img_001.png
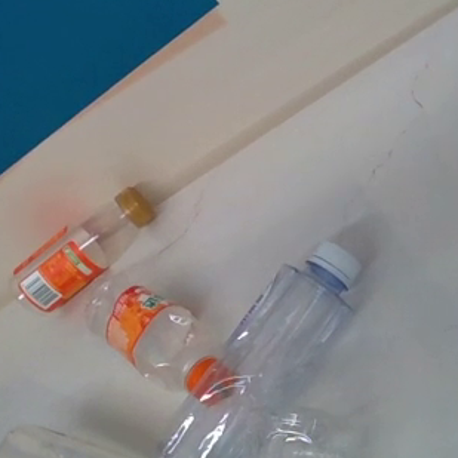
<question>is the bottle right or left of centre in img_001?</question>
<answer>left</answer>
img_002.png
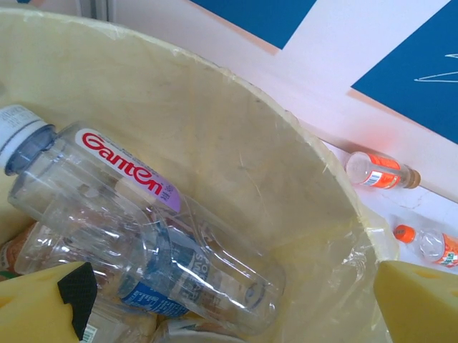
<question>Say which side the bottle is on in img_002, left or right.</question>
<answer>right</answer>
